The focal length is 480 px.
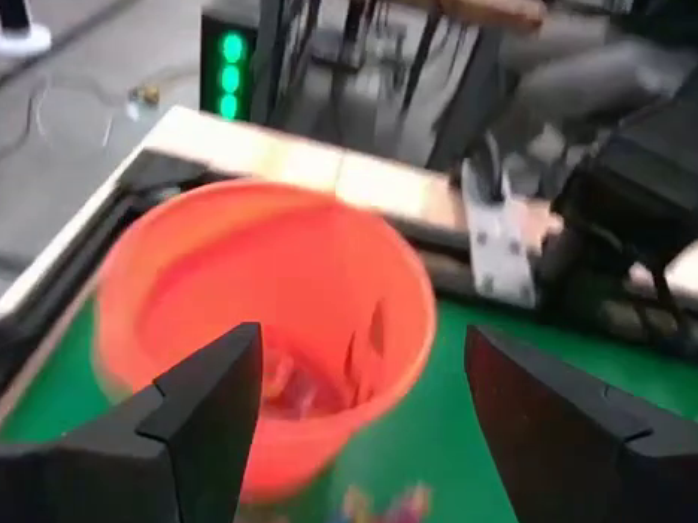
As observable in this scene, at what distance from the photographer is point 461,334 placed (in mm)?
368

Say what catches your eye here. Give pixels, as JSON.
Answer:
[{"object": "orange bucket", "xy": [257, 313]}]

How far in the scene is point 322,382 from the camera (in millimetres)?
308

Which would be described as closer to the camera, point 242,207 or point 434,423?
point 242,207

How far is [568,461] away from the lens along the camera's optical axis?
0.07m

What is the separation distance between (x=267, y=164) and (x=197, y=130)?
0.09m

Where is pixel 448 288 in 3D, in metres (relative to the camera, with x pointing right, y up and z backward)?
(0.078, -0.021, -0.385)

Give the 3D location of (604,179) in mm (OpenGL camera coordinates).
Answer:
(166, 53, -320)

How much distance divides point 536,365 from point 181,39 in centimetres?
293.9

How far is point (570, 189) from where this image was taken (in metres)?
0.36

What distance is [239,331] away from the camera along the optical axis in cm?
9.8

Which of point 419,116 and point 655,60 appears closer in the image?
point 655,60

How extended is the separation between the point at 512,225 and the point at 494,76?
1002 mm

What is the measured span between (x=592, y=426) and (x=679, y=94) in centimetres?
33.2

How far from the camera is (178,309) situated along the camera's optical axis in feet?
0.89

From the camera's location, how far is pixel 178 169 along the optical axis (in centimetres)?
40.9

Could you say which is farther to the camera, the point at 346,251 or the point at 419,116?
the point at 419,116

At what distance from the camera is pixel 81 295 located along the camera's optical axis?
12.31 inches
